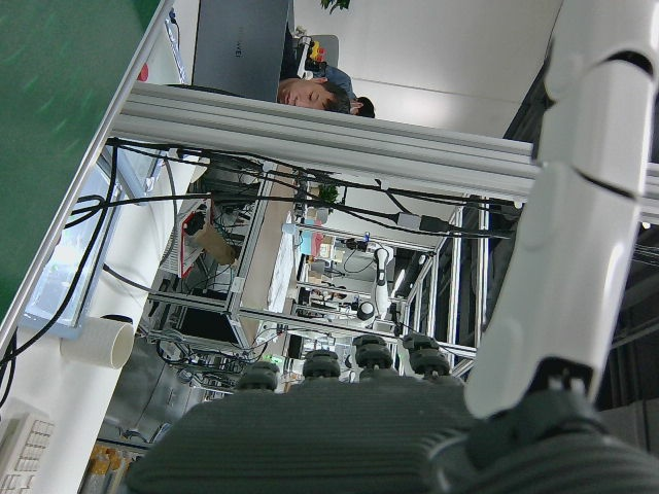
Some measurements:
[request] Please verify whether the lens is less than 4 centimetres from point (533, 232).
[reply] No.
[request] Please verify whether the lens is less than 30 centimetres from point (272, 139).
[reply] No.
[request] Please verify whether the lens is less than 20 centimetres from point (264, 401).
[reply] Yes.
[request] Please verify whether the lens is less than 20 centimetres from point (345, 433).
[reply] Yes.
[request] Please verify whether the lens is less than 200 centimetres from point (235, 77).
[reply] Yes.
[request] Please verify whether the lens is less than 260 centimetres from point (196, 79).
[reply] Yes.
